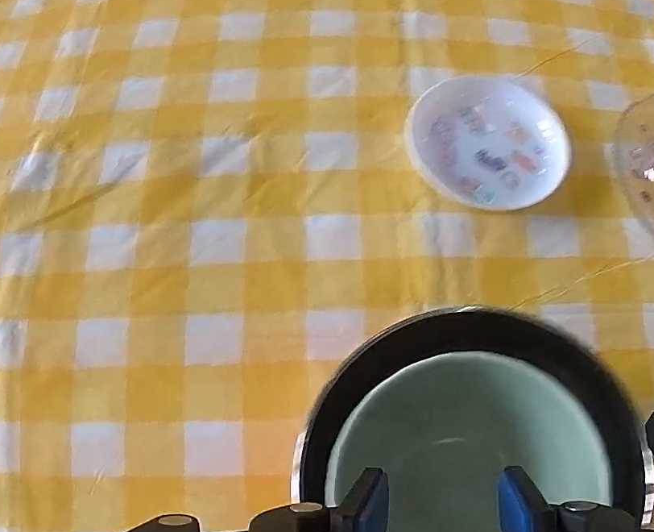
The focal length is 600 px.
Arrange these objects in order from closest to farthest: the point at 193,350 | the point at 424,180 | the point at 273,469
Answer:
the point at 273,469
the point at 193,350
the point at 424,180

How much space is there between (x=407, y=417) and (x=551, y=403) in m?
0.051

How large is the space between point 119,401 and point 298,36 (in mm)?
257

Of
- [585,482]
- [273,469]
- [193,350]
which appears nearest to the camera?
[585,482]

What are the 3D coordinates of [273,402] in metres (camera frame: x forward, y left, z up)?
(0.292, 0.028, -0.066)

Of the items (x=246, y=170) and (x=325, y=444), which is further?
(x=246, y=170)

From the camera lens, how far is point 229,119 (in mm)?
362

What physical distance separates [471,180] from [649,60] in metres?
0.200

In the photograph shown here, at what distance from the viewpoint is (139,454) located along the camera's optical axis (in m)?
0.282

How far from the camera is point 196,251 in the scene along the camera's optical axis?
326mm

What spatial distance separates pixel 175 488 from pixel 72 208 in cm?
17.4

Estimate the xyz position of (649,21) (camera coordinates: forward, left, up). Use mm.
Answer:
(413, -251, 211)

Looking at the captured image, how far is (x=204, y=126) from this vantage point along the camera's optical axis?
14.19 inches

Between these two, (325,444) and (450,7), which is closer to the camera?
(325,444)

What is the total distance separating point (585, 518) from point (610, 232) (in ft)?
0.916

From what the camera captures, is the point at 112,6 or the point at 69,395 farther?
the point at 112,6

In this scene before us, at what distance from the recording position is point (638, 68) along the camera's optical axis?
0.389 m

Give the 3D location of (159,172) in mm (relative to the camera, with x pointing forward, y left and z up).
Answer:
(347, 101, 57)

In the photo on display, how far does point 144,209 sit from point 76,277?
5.4 cm

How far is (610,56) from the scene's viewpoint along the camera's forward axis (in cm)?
39.3

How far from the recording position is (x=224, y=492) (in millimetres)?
274

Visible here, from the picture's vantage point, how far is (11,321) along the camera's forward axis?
1.018 feet

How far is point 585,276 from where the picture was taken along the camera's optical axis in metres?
0.319
